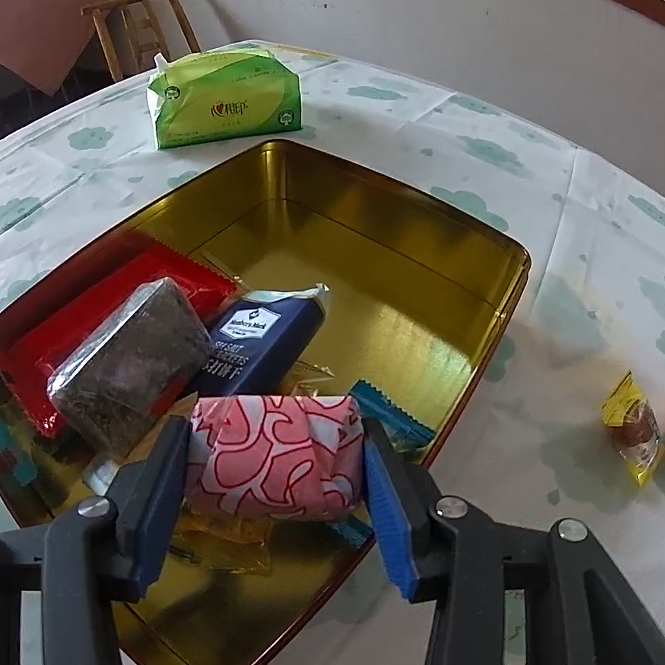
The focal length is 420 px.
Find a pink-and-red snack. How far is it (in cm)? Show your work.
Pixel: (262, 457)
Opposite edges: (188, 458), (362, 458)
Apparent span = 362 - 188 = 174 px
Real span ≈ 4.4 cm
Depth = focal length * real span / apparent span = 420 * 4.4 / 174 = 10.6 cm
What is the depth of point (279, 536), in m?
0.15
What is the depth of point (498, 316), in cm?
21.0
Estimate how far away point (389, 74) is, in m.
0.49
